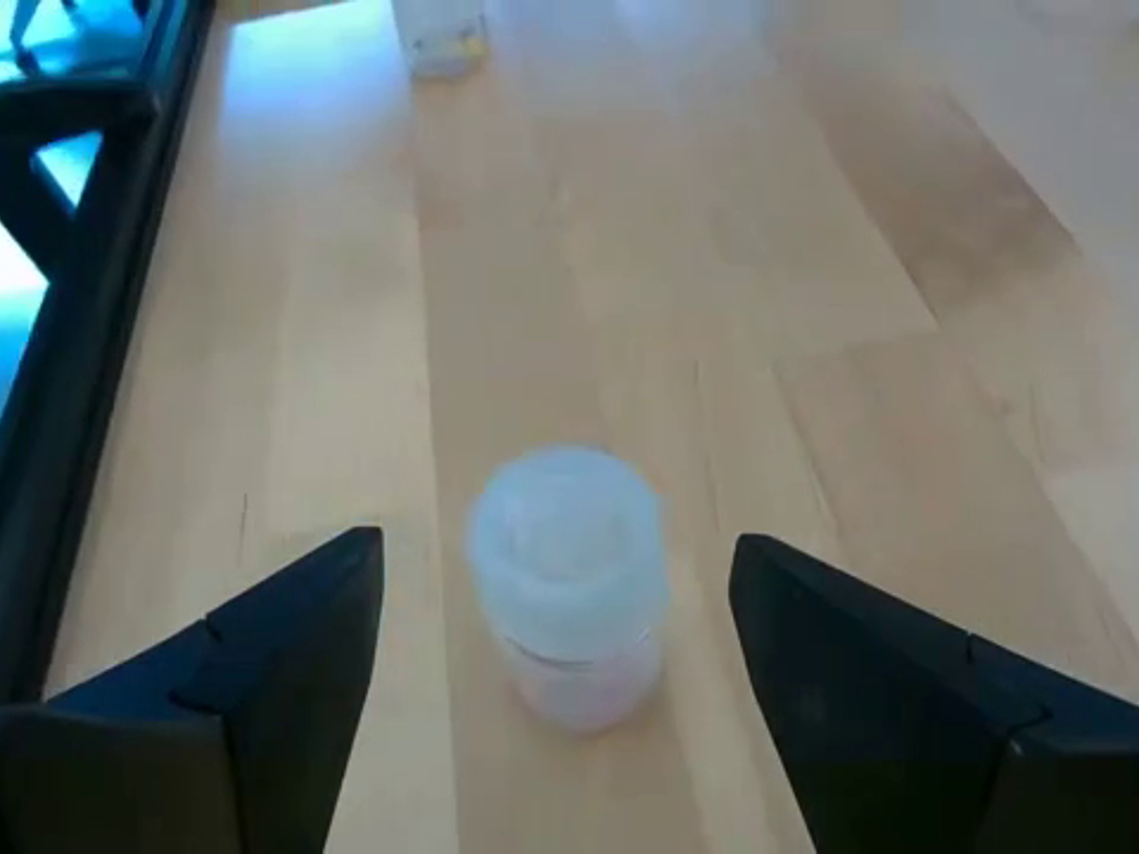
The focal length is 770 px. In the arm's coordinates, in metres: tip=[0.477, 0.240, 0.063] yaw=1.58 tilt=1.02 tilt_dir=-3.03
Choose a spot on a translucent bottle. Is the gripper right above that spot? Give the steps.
Translucent bottle: pixel (565, 542)
Where the gripper would land: (568, 598)
Gap right in the picture ≈ 0.001 m
Gap up in the picture ≈ 0.007 m
Picture right, in the arm's axes = (cos(yaw), sin(yaw)) = (cos(1.58), sin(1.58)) = (-0.009, 1.000)
Picture up, in the arm's axes = (-sin(yaw), cos(yaw)) = (-1.000, -0.009)
Move = gap right × picture right + gap up × picture up = 0.001 × (-0.009, 1.000) + 0.007 × (-1.000, -0.009) = (-0.007, 0.001) m
Target = tip + move = (0.477, 0.240) + (-0.007, 0.001) = (0.470, 0.241) m
Distance to move = √((-0.007)² + 0.001²) = 0.007 m
Lined up (within 0.02 m)? 0.007 < 0.02, so yes
